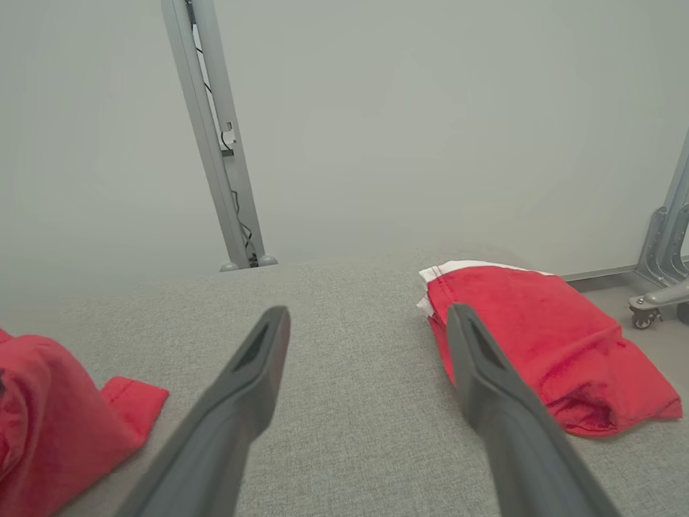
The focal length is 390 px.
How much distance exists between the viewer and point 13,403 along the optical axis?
174 mm

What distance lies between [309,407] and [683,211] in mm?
1061

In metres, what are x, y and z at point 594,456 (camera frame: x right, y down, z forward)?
(0.154, 0.122, 0.225)

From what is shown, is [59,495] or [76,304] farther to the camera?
[76,304]

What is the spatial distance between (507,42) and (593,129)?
0.886 feet

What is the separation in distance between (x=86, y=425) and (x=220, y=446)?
203 millimetres

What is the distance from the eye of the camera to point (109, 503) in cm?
22.4

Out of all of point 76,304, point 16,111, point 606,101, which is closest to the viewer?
point 76,304

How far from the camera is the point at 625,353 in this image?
27.0 cm

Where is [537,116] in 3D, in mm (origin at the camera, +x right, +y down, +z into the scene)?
(380, -280, 773)

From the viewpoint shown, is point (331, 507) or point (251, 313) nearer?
point (331, 507)

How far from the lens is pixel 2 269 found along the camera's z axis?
731 millimetres

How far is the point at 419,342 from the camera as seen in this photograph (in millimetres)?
333

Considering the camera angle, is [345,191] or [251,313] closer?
[251,313]

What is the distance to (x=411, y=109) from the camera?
73.3cm

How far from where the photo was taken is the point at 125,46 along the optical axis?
627 millimetres

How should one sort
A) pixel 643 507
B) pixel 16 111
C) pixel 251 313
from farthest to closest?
pixel 16 111, pixel 251 313, pixel 643 507

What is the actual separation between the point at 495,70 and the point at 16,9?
761mm

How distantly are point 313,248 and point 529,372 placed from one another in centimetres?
62.8

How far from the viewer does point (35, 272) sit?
0.746 metres

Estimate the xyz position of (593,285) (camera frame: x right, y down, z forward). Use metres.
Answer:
(0.656, 0.072, 1.000)

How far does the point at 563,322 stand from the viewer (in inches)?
11.37

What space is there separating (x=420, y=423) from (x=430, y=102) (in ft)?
2.063
